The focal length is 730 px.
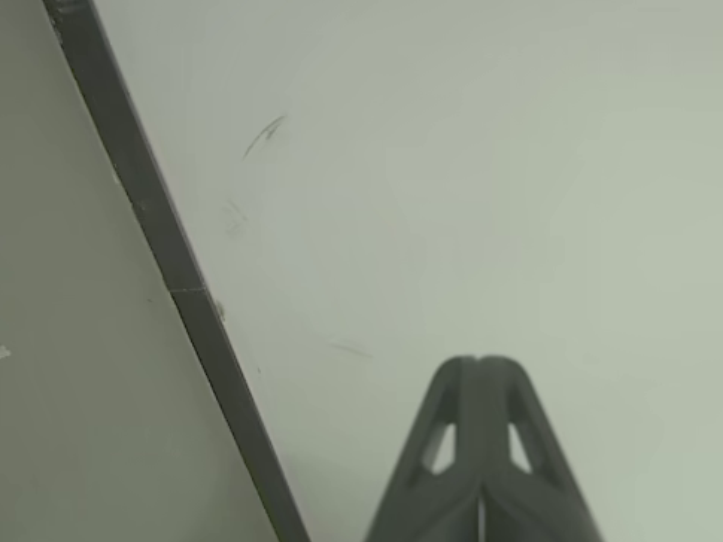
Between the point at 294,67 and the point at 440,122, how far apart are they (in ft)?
0.46

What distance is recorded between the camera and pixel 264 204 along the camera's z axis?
2.513ft

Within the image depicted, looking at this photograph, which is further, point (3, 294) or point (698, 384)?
point (698, 384)

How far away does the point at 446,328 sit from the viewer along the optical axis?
0.78 metres

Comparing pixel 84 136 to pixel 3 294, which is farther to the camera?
pixel 84 136

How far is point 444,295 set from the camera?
76.1cm

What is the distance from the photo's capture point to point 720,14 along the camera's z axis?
1.834ft

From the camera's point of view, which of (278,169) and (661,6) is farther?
(278,169)

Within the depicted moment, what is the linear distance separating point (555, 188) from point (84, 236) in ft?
1.46

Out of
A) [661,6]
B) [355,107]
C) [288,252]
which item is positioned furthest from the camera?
[288,252]

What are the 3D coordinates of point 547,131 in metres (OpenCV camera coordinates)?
(0.169, -0.127, 0.648)

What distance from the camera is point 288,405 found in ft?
2.94

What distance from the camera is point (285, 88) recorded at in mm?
698

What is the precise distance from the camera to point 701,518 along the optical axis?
32.14 inches

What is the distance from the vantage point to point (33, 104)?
0.69m

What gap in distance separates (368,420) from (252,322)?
7.02 inches

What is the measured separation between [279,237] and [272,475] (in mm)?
348

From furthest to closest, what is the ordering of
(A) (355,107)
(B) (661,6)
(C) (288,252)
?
(C) (288,252) > (A) (355,107) > (B) (661,6)

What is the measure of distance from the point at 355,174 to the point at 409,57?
129mm

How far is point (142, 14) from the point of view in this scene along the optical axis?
2.296ft

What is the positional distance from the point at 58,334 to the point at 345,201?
0.28 meters

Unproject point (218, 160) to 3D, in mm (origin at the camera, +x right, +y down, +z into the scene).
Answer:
(-137, -109, 754)

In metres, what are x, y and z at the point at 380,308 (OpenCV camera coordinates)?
(0.023, 0.041, 0.792)
